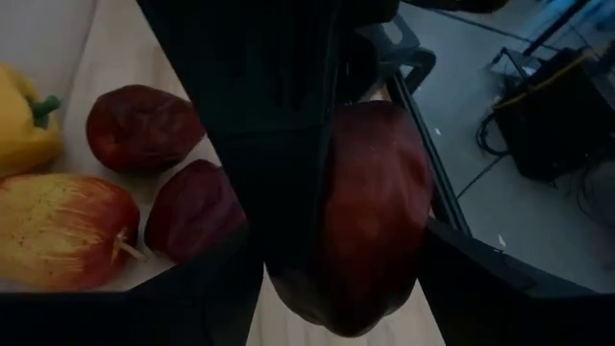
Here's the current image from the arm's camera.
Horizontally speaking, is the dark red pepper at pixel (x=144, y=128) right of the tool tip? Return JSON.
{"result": false}

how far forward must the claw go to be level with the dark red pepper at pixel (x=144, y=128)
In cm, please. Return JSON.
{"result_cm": 12.9}

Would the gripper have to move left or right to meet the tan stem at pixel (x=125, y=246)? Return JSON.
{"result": "left"}

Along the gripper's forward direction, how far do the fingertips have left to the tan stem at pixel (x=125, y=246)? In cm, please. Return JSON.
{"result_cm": 7.9}

